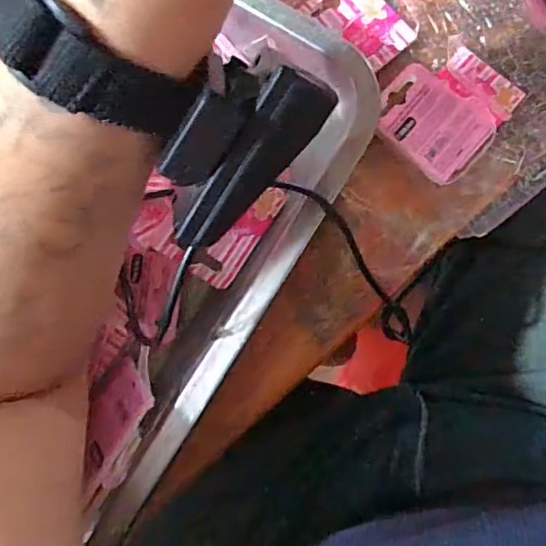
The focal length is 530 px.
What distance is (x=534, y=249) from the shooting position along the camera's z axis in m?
0.389

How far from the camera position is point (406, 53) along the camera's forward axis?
11.17 inches

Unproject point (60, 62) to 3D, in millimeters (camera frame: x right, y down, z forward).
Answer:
(-55, -57, 139)

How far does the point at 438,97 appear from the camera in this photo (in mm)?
278

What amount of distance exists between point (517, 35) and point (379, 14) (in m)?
0.082

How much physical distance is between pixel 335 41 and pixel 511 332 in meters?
0.268

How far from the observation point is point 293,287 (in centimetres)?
28.8

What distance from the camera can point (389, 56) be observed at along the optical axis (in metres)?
0.284

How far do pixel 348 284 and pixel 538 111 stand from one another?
0.146 meters

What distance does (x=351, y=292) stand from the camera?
0.952 ft

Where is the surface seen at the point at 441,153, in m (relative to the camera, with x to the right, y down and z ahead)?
(0.094, -0.067, 0.278)

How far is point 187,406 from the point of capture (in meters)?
0.241

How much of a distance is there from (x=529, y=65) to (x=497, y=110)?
38 millimetres

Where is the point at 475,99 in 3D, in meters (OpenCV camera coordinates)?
(0.114, -0.098, 0.276)

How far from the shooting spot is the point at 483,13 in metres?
0.281

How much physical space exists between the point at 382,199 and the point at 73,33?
19.5 cm

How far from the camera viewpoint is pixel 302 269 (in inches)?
11.31

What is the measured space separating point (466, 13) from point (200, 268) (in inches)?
8.27
